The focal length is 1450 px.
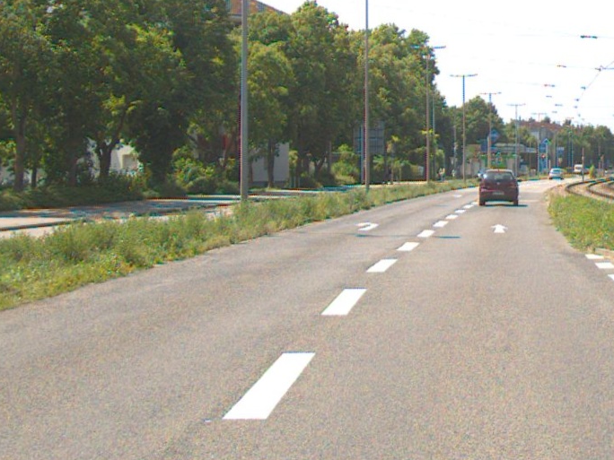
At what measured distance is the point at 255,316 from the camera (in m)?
15.5

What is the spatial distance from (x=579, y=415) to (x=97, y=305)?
30.9 feet

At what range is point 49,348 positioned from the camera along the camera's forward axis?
13.1 m

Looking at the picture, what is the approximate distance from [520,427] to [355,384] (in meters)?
2.16

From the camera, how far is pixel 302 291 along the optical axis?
18.7 metres

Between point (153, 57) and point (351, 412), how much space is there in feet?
200

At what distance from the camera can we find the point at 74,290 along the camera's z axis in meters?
18.8

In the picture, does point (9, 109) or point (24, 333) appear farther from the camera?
point (9, 109)

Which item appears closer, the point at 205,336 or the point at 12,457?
the point at 12,457

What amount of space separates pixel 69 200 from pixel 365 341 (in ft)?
169

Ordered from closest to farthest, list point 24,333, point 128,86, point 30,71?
point 24,333
point 30,71
point 128,86

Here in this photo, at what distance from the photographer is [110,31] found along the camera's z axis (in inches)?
2524

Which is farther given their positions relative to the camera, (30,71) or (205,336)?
(30,71)

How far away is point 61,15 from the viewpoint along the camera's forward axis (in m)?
61.2

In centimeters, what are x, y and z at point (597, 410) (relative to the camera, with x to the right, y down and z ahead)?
(180, 108, 895)

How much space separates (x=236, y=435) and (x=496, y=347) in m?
4.40

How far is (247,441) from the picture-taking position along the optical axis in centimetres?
823

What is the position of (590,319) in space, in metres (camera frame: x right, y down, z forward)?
(2.83, 0.87, 14.39)

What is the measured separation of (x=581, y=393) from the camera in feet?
31.4

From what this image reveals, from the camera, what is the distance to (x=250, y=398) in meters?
9.69

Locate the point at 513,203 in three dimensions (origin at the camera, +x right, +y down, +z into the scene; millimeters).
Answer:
(8417, -1024, 59046)

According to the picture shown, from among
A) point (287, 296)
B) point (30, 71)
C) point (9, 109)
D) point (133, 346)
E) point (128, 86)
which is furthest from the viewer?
point (128, 86)

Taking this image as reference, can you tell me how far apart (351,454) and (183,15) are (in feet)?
234
